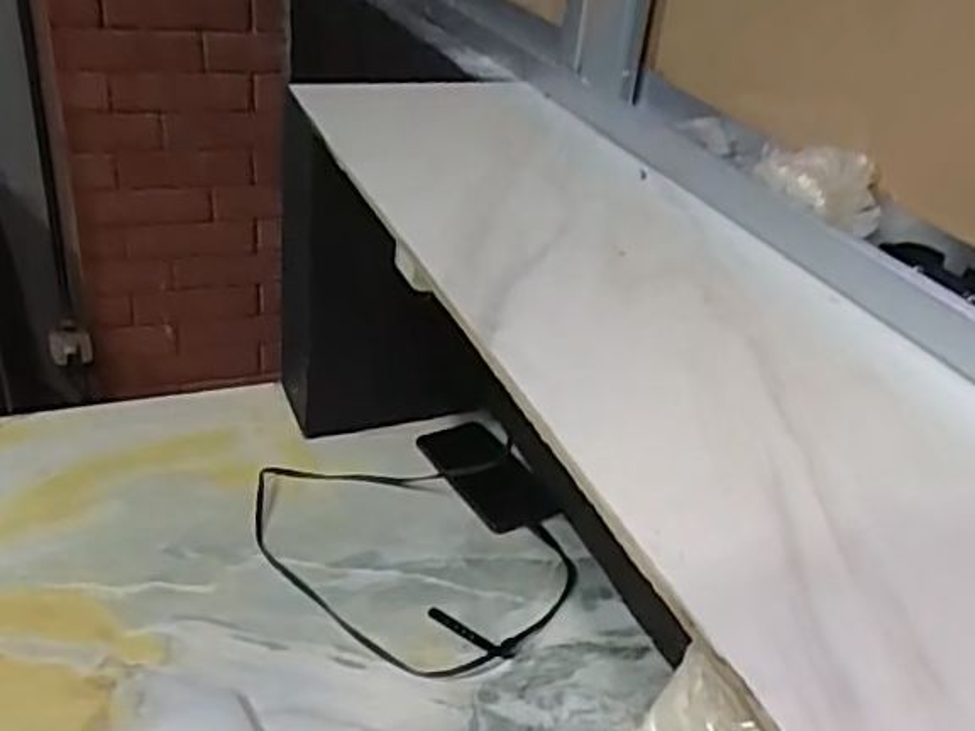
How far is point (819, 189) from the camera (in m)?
0.603
